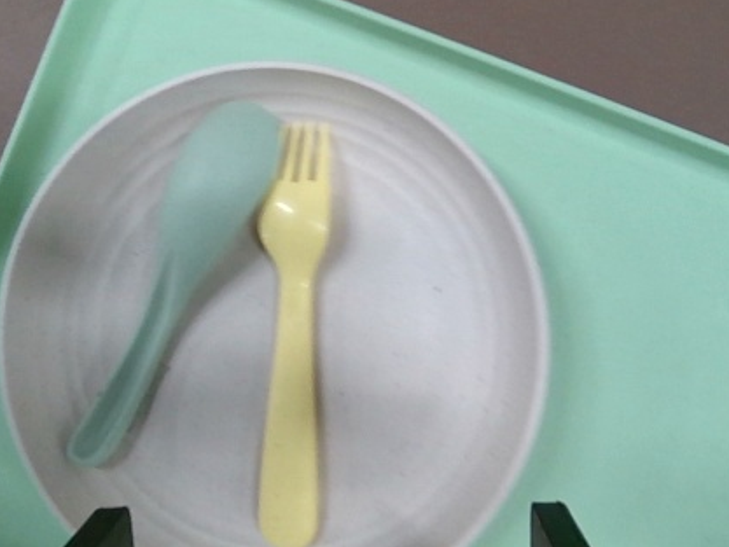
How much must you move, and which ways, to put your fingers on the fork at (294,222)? 1.9 cm left, 6.8 cm up and 9.0 cm forward
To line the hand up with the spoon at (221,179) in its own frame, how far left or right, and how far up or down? 4.4 cm left and 8.4 cm up
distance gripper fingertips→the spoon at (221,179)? 12.7 cm
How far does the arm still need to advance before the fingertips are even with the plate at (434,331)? 9.0 cm
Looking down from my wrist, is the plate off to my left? No
